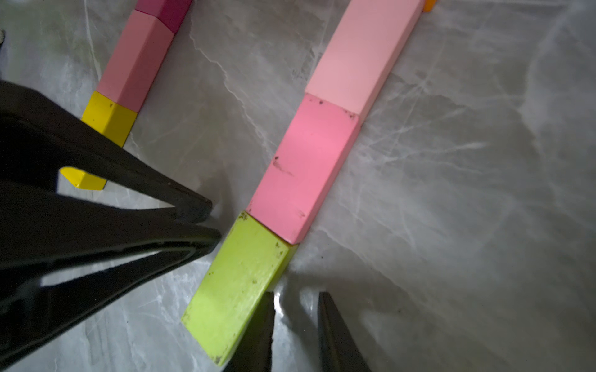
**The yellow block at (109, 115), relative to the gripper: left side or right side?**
Left

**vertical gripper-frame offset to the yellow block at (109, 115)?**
6.4 cm up

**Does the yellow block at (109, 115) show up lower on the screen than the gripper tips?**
No

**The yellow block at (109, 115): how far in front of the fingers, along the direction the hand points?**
8.2 cm

